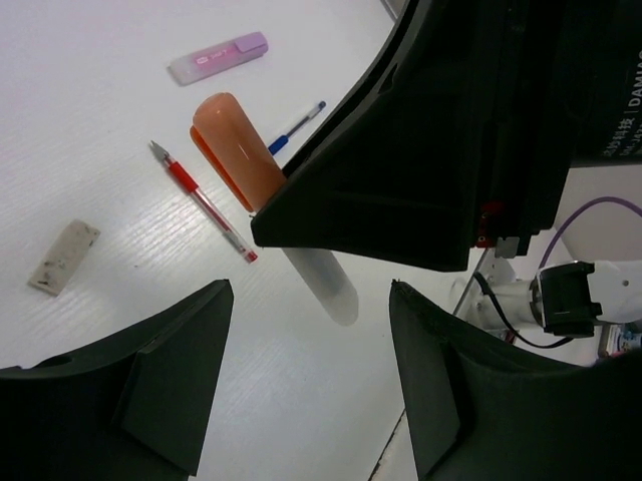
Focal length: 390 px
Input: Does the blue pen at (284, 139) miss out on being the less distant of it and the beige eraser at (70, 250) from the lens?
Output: Yes
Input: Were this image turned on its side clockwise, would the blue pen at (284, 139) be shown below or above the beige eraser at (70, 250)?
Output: Below
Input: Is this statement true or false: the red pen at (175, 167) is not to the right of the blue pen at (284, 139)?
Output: True
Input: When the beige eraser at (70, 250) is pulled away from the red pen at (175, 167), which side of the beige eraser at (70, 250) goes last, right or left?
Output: Right
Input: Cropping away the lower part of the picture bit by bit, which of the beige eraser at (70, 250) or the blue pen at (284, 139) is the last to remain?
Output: The blue pen
